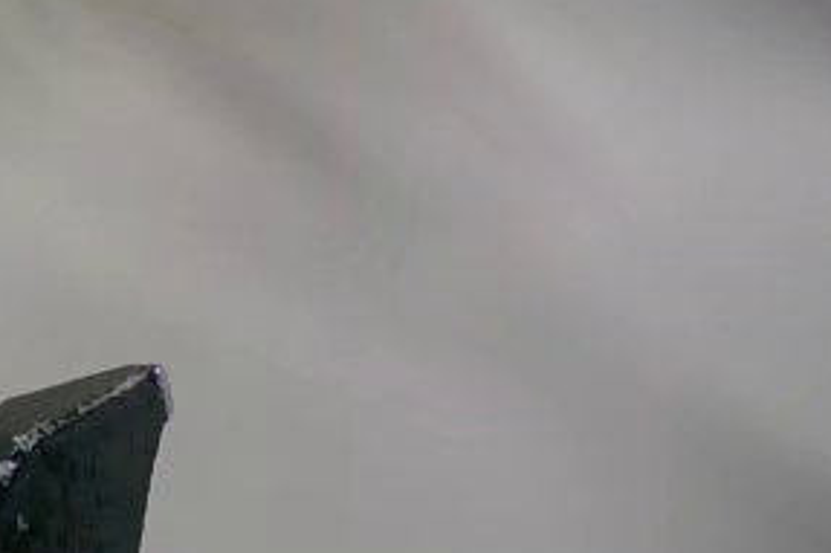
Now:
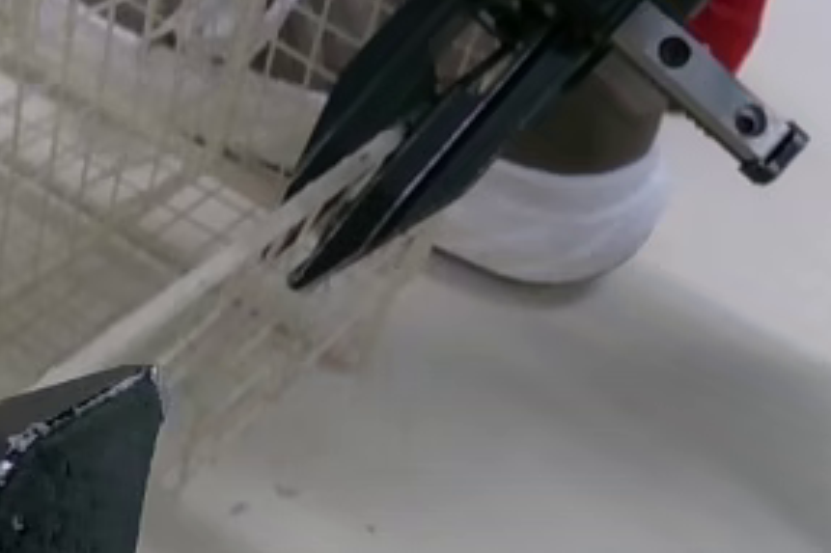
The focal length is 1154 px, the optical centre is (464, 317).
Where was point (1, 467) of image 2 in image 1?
on the gripper
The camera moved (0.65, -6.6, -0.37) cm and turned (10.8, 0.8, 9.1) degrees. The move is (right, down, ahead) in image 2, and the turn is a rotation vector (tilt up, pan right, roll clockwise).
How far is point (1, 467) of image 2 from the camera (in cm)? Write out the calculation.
Match in image 1: it moves with the camera, so can't triangulate
Depth by eye: about 7.1 cm
